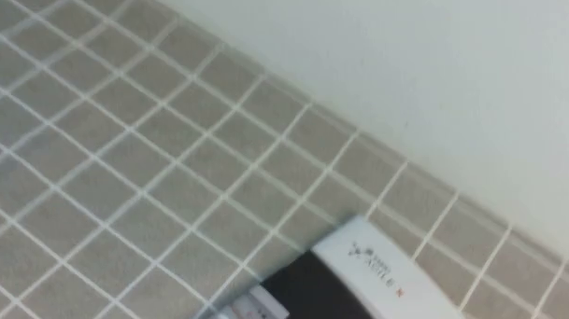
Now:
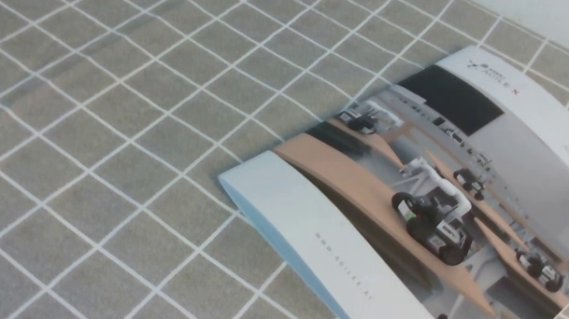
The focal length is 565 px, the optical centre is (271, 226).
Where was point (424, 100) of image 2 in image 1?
[287, 313]
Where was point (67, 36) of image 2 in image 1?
out of view
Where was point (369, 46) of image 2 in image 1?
[240, 218]
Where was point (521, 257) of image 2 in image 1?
out of view
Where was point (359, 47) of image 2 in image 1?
[228, 219]
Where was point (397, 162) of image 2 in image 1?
out of view
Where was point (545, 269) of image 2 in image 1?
out of view
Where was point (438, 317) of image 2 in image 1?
out of view
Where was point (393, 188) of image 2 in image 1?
out of view
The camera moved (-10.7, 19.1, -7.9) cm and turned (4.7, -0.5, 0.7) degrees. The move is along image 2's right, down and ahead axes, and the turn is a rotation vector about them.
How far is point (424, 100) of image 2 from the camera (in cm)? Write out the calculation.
Match in image 1: (287, 313)
Lens distortion: small
Corrected for the turn = (287, 313) rotated by (-4.7, 0.5, -0.7) degrees = (294, 361)
Disparity in y = 361 - 100 = 261 px
Pixels from centre = 361 - 226 = 135 px
Depth = (focal length * move down - pixels from centre * move ahead) / disparity = (565 * 19.1 - 135 * (-7.9)) / 261 = (10791.5 - (-1066.5)) / 261 = 11858 / 261 = 45.4 cm
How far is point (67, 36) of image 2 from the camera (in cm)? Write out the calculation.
Match in image 1: out of view, so can't triangulate
Depth ~ 46.3 cm
